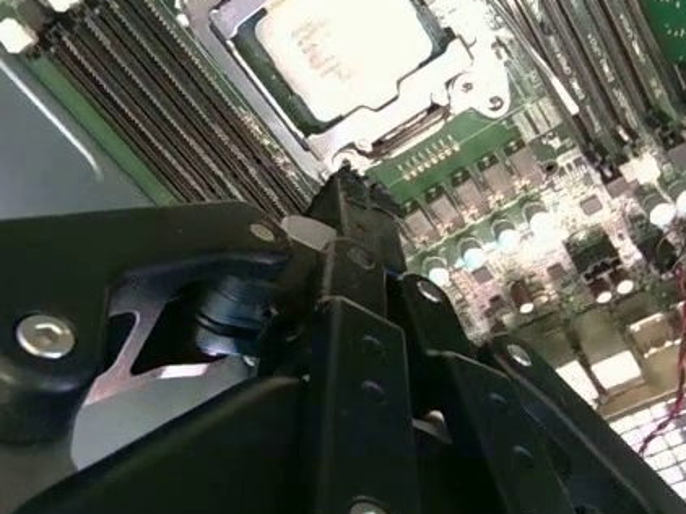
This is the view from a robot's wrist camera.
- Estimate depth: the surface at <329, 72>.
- 19.8 cm
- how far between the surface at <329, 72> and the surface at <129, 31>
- 6.4 cm
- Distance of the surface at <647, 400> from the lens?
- 23.7 cm
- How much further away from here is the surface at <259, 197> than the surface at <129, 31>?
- 3.2 cm
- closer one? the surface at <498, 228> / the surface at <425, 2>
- the surface at <425, 2>
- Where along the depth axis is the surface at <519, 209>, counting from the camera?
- 23.4 cm
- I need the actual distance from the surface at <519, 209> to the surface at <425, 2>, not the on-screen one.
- 8.2 cm
